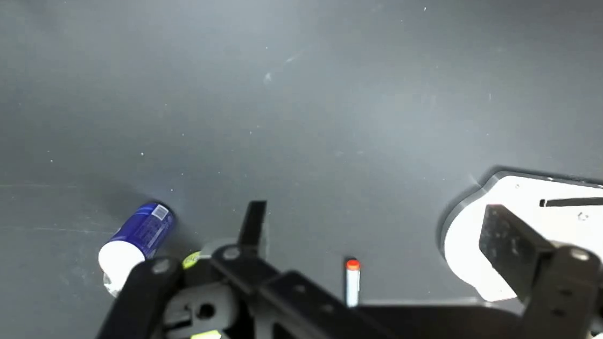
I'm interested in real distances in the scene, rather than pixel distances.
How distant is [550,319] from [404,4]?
0.420 meters

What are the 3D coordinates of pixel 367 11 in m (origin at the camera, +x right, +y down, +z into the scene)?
(0.074, -0.177, 0.440)

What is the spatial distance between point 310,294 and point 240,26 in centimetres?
41.1

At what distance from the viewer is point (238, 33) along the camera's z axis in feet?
1.479

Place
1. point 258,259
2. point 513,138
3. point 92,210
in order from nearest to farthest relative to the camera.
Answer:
point 258,259
point 513,138
point 92,210

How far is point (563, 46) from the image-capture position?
0.450 meters

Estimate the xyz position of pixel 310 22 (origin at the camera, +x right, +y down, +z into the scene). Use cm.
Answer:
(1.0, -16.6, 44.6)

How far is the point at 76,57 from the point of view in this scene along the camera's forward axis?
0.462 meters

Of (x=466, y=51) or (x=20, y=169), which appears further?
(x=20, y=169)

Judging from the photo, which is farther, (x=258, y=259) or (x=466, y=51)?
(x=466, y=51)

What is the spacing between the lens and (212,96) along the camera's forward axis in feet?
1.566

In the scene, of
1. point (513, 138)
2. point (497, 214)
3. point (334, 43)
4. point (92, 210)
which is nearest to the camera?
point (497, 214)

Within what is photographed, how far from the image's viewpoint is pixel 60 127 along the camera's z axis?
0.493 m

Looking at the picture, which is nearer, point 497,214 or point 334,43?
point 497,214

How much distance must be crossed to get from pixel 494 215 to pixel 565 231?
1.505ft

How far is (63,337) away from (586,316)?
0.724 meters

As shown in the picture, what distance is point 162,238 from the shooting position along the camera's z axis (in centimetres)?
49.9

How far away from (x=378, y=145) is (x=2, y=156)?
0.481m

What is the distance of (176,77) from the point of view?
46.9 centimetres

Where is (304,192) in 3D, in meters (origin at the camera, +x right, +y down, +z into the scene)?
(0.005, 0.030, 0.522)

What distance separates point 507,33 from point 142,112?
43.8 cm

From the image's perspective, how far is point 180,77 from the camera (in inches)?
18.48

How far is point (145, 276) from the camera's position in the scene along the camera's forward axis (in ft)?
0.338
